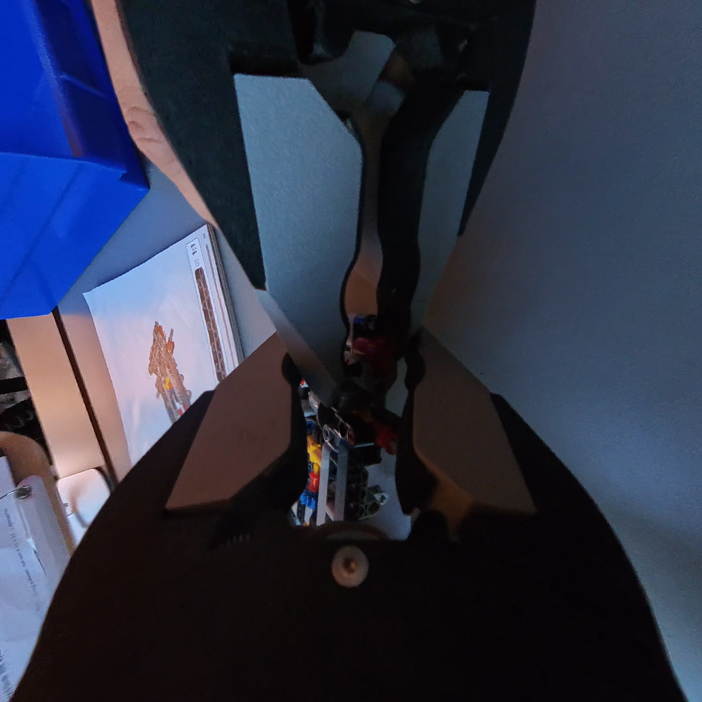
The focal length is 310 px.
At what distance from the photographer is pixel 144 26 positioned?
4.3 centimetres

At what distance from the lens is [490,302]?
0.144m

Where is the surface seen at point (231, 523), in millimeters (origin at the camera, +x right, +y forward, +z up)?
(-24, 62, -35)

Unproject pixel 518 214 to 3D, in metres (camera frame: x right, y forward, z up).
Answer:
(0.073, 0.134, 0.060)

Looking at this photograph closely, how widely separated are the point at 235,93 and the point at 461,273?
121 mm

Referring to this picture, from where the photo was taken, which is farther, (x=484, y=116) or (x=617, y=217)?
(x=617, y=217)

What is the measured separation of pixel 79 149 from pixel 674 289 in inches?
12.97

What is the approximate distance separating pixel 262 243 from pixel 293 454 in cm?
4.9

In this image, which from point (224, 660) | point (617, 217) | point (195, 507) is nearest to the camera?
point (224, 660)

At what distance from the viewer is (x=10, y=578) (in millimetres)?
272

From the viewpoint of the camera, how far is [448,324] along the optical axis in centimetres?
15.5

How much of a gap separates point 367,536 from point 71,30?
1.247 feet

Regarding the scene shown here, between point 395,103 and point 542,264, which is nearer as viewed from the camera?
point 395,103

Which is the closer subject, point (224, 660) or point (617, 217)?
point (224, 660)

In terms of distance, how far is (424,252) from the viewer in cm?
9.8

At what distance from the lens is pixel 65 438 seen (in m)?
0.416

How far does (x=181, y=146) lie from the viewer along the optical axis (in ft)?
0.172

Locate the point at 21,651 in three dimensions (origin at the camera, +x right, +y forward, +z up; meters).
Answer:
(-0.279, 0.261, -0.254)

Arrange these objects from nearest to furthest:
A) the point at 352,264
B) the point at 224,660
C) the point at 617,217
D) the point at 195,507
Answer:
the point at 224,660 < the point at 195,507 < the point at 352,264 < the point at 617,217

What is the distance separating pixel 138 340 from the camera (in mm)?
290

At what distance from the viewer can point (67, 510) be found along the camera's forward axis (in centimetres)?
43.1

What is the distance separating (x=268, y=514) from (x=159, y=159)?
0.262ft

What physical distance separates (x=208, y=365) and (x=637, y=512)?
26.6 cm
